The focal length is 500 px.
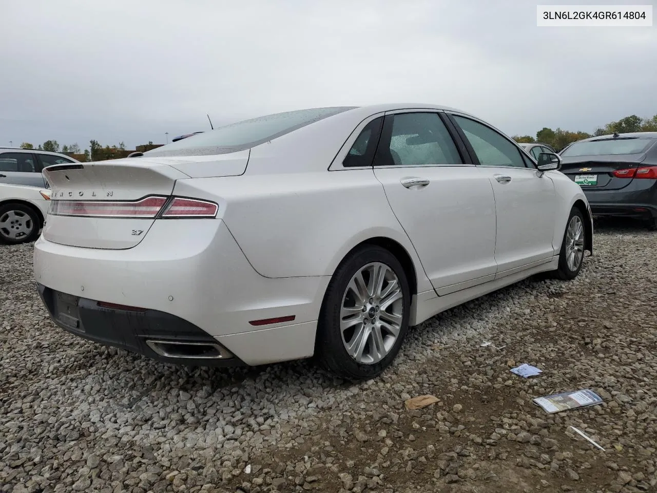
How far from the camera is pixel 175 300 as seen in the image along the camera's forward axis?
6.80 feet

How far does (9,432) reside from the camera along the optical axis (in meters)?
2.38

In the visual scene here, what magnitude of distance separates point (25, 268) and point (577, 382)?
6.06 m

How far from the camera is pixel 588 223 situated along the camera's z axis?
5.06 m

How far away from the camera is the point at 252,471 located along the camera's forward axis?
2061 millimetres

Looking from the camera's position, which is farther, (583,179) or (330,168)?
(583,179)

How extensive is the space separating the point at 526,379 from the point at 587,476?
2.78ft

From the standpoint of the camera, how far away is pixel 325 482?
1.99m

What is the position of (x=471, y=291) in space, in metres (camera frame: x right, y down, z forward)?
(0.98, 0.31, 3.45)

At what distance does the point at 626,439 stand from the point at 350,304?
1.37 metres

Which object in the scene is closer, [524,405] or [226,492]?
[226,492]

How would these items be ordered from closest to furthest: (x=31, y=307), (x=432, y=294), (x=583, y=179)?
(x=432, y=294) → (x=31, y=307) → (x=583, y=179)

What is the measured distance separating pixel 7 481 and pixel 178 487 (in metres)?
0.70

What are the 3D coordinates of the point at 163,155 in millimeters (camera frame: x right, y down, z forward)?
(-865, -477, 2656)

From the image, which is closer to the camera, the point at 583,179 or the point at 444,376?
the point at 444,376

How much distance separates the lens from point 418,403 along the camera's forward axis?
2551mm

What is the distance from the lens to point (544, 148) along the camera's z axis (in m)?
12.6

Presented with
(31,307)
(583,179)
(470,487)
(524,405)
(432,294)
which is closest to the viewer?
(470,487)

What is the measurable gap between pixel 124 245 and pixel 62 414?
1.02 m

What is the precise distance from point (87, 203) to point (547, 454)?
2.35 m

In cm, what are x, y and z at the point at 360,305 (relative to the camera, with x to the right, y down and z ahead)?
(17, 31, 265)

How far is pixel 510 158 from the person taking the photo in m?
4.06

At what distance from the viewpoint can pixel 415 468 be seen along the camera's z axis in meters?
2.04
